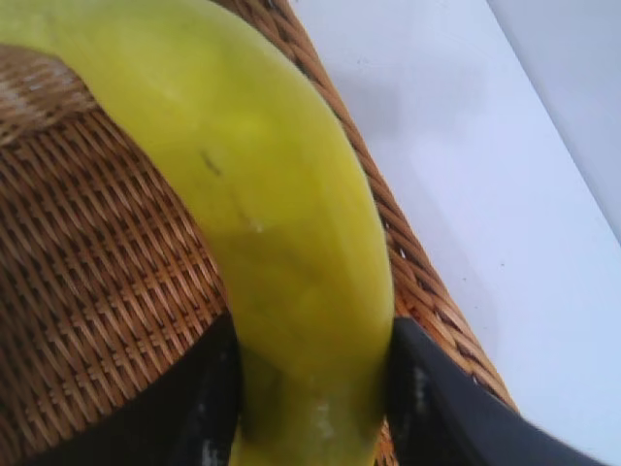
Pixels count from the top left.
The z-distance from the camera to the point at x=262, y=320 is 4 in.
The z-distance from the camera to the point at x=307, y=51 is 7 in.
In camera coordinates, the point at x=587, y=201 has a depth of 11 in.
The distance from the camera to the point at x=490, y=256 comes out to 10 in.
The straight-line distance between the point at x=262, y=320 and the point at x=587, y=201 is 10 in.
